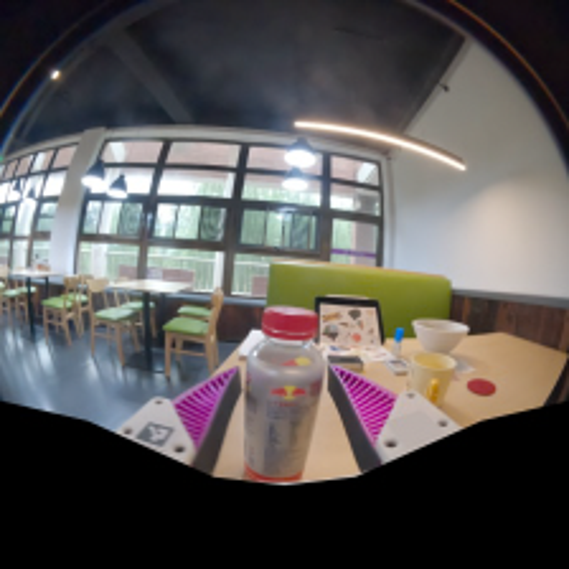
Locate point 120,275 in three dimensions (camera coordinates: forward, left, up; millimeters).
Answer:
(2598, 2440, 113)

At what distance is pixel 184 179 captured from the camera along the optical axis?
2.823m

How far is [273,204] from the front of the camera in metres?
3.108

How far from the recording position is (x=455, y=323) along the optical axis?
580 mm

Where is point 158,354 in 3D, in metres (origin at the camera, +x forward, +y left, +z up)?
(2.253, 1.530, -0.855)

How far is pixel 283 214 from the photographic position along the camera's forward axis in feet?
10.302

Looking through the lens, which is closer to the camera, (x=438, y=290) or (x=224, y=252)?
(x=438, y=290)

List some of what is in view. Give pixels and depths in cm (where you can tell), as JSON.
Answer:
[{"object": "small yellow cup", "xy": [428, 374], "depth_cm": 27.9}, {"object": "clear plastic bottle", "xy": [285, 407]}, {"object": "green sofa", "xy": [356, 288], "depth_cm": 132.2}, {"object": "pale wooden table", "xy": [509, 377]}, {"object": "white bowl", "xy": [443, 334], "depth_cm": 47.9}, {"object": "upright printed card", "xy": [349, 323], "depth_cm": 77.0}]

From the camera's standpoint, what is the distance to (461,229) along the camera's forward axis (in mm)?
1487

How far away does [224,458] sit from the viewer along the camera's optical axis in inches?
7.55

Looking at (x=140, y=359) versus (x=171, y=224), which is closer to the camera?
(x=140, y=359)

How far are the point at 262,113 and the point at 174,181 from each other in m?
1.672

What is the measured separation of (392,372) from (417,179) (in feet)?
8.781

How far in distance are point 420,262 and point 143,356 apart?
3.372 m

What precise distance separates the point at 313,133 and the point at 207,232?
2234 mm

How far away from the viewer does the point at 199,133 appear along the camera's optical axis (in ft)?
8.498

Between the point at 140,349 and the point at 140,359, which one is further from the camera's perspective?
the point at 140,349

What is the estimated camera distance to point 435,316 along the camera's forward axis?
1.269 metres
